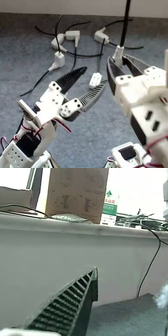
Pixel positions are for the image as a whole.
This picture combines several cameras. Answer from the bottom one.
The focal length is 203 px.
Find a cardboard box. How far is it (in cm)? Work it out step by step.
Position in the image: (72, 185)
Edge pixels: (42, 179), (105, 190)
Apparent span = √((105 − 42)² + (190 − 179)²) = 64 px
Physical span ≈ 18.9 cm
Distance from the camera = focal length × physical span / apparent span = 203 × 18.9 / 64 = 59.9 cm
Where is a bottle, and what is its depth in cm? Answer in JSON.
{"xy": [111, 197], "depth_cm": 73.5}
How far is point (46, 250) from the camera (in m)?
0.517
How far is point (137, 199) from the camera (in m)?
1.197
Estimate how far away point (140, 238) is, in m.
0.748
